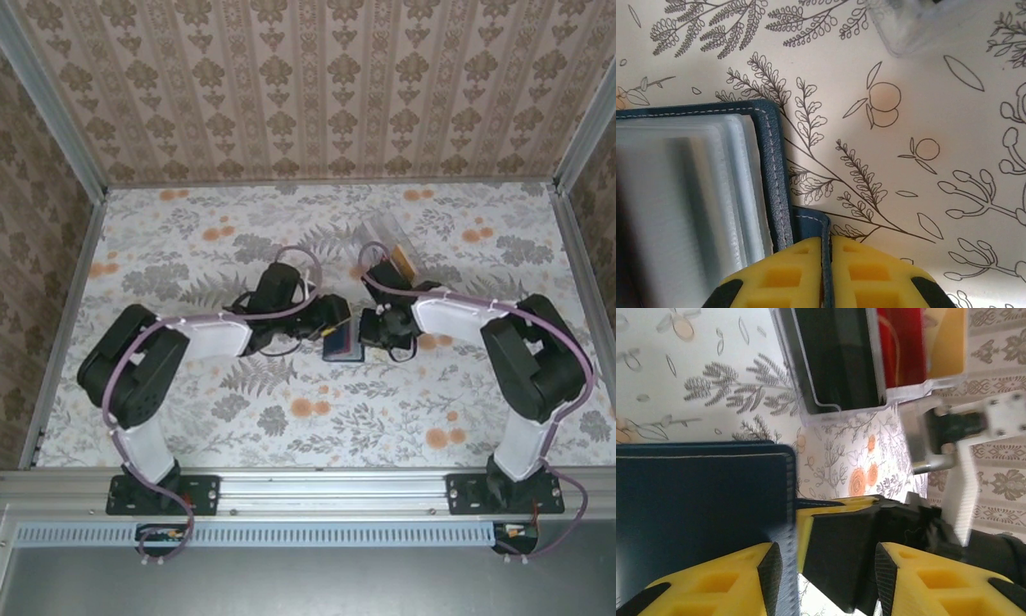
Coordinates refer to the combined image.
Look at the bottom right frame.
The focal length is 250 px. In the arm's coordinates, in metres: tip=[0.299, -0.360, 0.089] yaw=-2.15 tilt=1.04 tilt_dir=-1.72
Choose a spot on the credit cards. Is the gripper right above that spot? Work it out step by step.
Credit cards: pixel (900, 347)
Where the gripper would land: (737, 528)
Gap right in the picture ~ 0.097 m
Gap up in the picture ~ 0.104 m
Picture right, in the arm's axes = (cos(yaw), sin(yaw)) = (cos(-2.15), sin(-2.15)) = (-0.547, -0.837)
Picture up, in the arm's axes = (-sin(yaw), cos(yaw)) = (0.837, -0.547)
Move = gap right * picture right + gap up * picture up = 0.097 * (-0.547, -0.837) + 0.104 * (0.837, -0.547) = (0.034, -0.138) m
New position = tip + move = (0.299, -0.360) + (0.034, -0.138) = (0.333, -0.498) m
Distance to move = sqrt(0.034**2 + (-0.138)**2) = 0.142 m
Lined up (within 0.02 m)? 0.142 >= 0.02, so no
